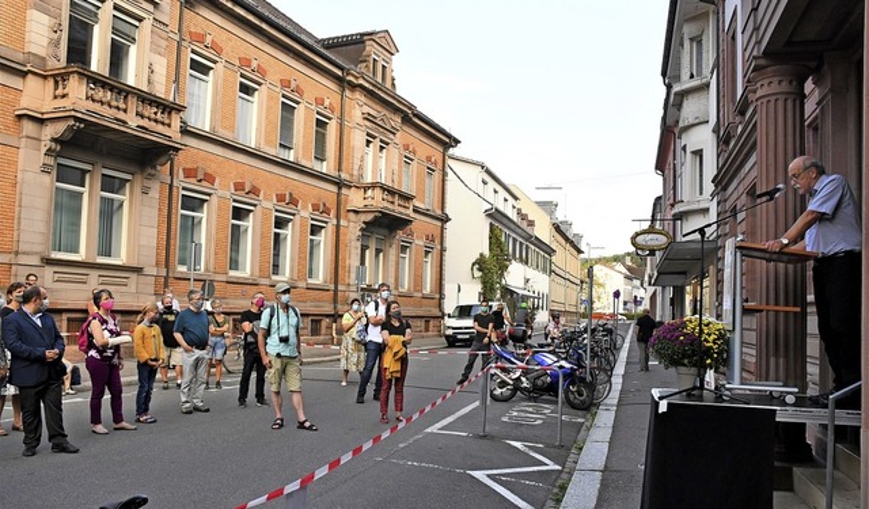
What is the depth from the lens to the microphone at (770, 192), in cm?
538.3
